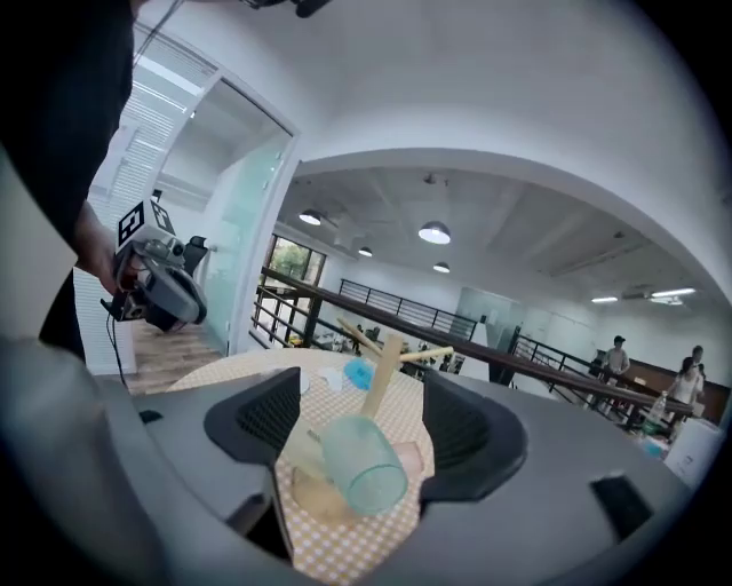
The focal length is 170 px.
Q: Out of the point at <349, 240> and the point at <471, 221>, which one is the farther away?
A: point at <349, 240>
Q: Out of the point at <361, 389> and the point at <456, 229>, which one is the farther away?
A: point at <456, 229>
Q: Out of the point at <228, 279> and the point at <397, 143>, which one is the farther away?
A: point at <228, 279>
Q: Please tell me the depth of the point at <384, 303> as seen from the camera. Measure in m. Number only.
A: 7.3
Q: For the log: distance between the point at <349, 240> and the point at <456, 229>, in m? Number only.
A: 3.3
